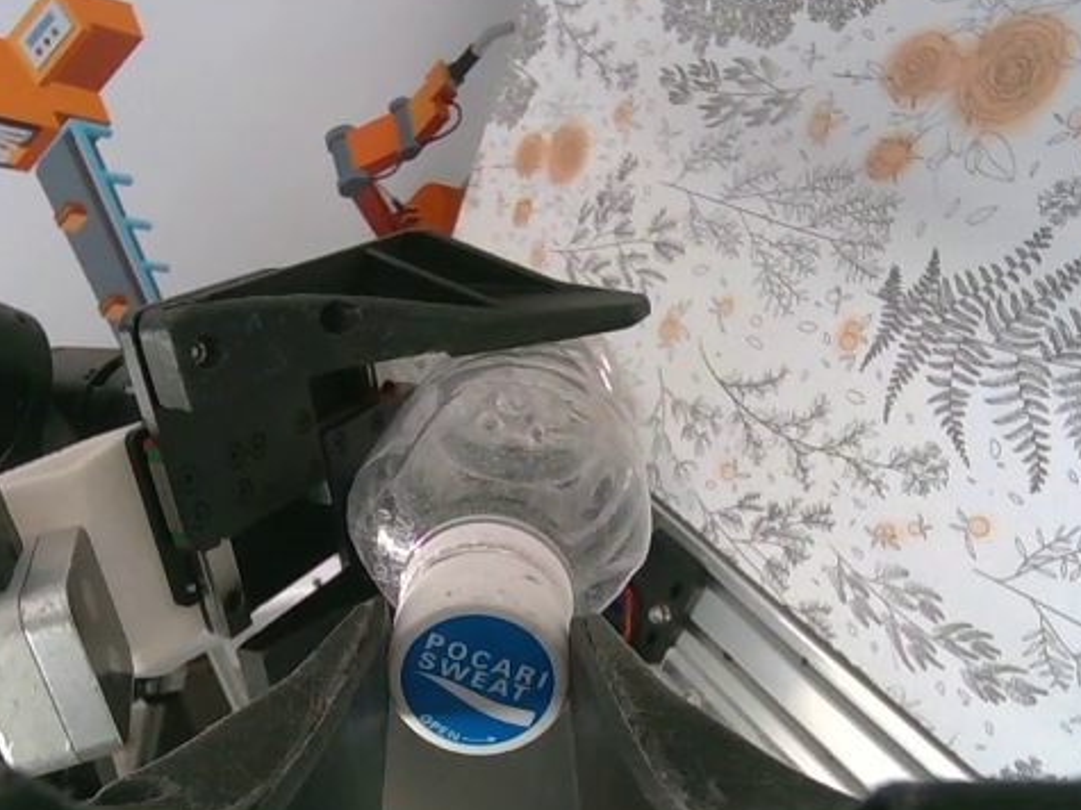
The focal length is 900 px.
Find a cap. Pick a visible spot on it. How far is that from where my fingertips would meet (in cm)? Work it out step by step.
Where the fingertips would meet: at (481, 626), depth ~ 14.9 cm
Cap: at (479, 640), depth ~ 13.8 cm
Ahead = object depth - fingertip depth = 13.8 - 14.9 = -1.1 cm
Right of the fingertips ~ 0.0 cm
Down from the fingertips ~ 0.1 cm
Total distance = sqrt(ahead**2 + right**2 + down**2) = sqrt((-1.1)**2 + 0.0**2 + 0.1**2) = 1.1 cm
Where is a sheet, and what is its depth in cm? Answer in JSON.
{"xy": [904, 201], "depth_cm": 40.4}
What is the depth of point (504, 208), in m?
0.649
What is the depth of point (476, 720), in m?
0.141
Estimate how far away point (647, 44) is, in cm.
53.1
